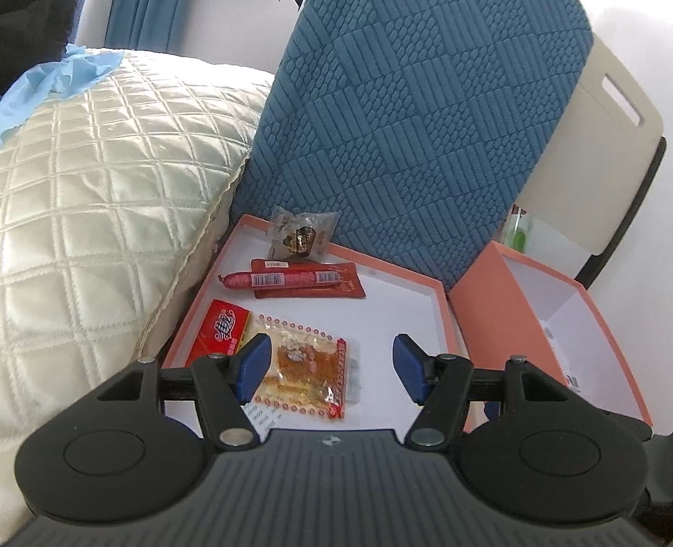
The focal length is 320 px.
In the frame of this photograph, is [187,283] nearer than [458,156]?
Yes

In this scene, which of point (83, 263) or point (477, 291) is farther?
point (477, 291)

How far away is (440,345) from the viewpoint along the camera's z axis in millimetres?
424

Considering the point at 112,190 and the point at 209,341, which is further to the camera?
the point at 209,341

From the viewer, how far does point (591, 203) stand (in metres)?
0.446

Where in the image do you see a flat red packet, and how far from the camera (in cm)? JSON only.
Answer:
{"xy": [347, 290], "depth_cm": 43.4}

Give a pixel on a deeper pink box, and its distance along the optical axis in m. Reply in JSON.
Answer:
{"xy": [476, 314], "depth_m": 0.428}

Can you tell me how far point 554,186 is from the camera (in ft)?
1.431

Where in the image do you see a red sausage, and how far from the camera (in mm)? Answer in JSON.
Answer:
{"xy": [277, 279], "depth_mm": 372}

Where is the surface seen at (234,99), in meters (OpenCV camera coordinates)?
(-0.149, -0.252, 0.405)

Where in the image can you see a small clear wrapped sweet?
(301, 238)

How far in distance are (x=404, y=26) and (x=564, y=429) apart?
1.287 ft

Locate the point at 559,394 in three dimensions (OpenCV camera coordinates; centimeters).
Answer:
(6.2, 3.4, 6.9)

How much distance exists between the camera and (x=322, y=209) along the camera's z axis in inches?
17.04

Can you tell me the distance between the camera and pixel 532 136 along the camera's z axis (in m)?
0.342

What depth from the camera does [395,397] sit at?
1.131ft

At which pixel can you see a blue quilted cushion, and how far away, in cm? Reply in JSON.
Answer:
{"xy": [411, 123], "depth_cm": 35.6}

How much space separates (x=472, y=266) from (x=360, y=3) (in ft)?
1.291

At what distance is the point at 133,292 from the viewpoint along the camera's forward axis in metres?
0.182

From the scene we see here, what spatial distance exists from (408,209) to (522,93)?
22.8 centimetres

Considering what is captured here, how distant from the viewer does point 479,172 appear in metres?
0.384

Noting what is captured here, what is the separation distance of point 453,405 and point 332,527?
4.5 cm

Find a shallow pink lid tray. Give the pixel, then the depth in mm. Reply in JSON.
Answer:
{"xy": [437, 305], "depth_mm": 470}
